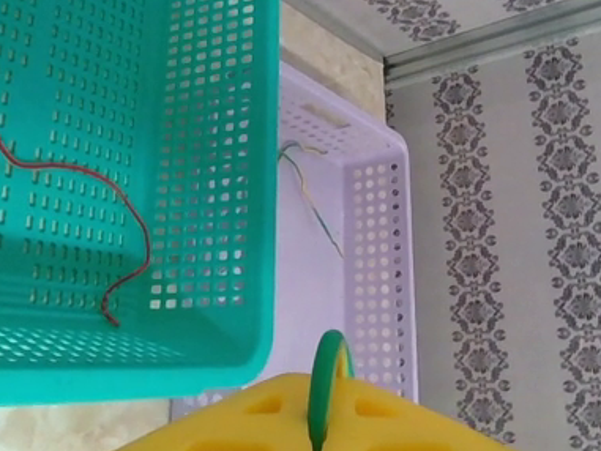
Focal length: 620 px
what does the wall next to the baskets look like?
it's a pale grey wall with columns of dark ornate patterns.
Tell me the distance from the viewpoint to the lilac basket near (377, 272). (in centimeters) Return JSON.
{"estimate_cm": 66.1}
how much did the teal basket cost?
can't tell from the photo.
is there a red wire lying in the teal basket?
yes, a red wire is lying in the teal basket.
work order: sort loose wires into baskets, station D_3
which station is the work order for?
the work order is for station D_3.
From where the camera sits, does the spot at (530, 63) lie nearer than the spot at (368, 212)? Return JSON.
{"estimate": false}
